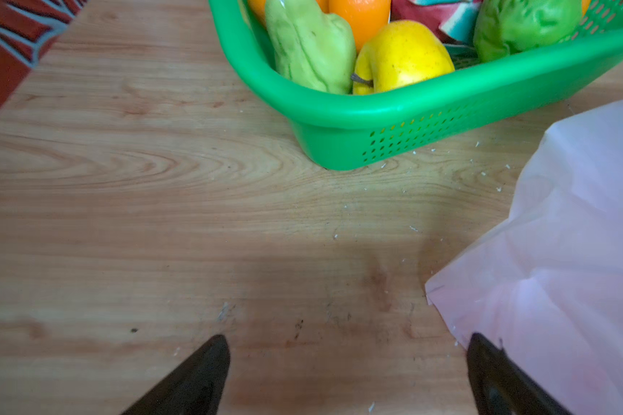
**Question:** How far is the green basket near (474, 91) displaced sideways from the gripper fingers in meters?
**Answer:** right 0.064

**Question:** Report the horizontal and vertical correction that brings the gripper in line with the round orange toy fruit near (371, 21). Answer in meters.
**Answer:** right 0.024; up 0.128

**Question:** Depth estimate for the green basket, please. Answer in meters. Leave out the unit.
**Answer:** 0.118

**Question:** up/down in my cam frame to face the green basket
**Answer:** up

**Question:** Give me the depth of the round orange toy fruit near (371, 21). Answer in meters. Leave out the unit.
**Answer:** 0.210

